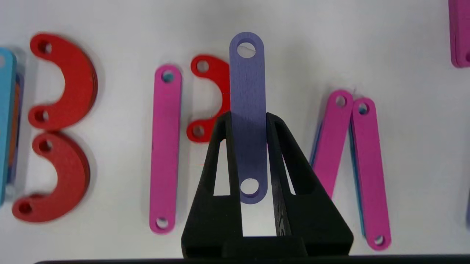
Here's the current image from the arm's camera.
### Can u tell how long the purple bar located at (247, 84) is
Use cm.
The real-world length of the purple bar located at (247, 84) comes to approximately 8.8 cm.

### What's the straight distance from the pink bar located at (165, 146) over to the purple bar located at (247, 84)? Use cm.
The purple bar located at (247, 84) lies at a distance from the pink bar located at (165, 146) of about 9.1 cm.

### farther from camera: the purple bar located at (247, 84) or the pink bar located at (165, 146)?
Out of the purple bar located at (247, 84) and the pink bar located at (165, 146), the one further from the camera is the pink bar.

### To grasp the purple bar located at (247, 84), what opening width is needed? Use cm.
A gripper closing on the purple bar located at (247, 84) needs an opening of about 1.7 cm.

